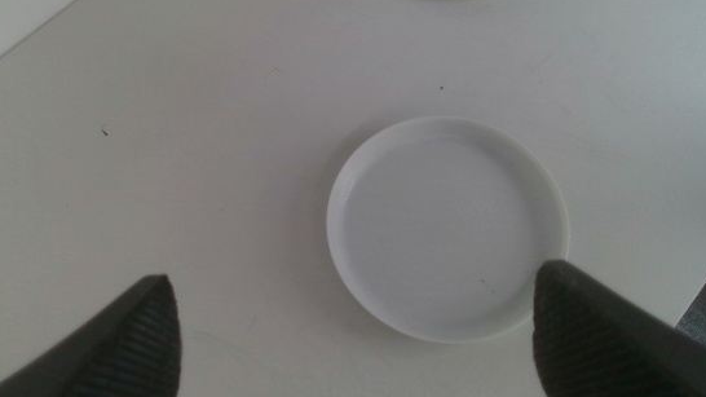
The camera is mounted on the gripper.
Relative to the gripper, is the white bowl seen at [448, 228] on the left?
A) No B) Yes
A)
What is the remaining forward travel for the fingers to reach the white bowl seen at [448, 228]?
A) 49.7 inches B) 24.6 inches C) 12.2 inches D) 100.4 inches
C)
